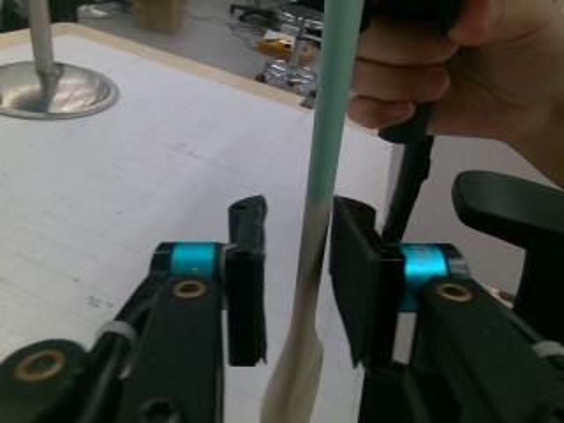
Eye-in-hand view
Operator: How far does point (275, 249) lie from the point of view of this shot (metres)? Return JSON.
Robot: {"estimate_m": 0.294}
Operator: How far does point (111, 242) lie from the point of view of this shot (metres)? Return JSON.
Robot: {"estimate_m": 0.260}
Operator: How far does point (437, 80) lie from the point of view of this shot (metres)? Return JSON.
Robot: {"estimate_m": 0.205}
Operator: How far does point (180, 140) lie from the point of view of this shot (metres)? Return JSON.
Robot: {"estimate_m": 0.390}
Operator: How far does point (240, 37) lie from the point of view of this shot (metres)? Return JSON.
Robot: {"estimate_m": 3.033}
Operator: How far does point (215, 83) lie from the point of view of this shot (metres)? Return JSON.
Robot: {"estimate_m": 0.530}
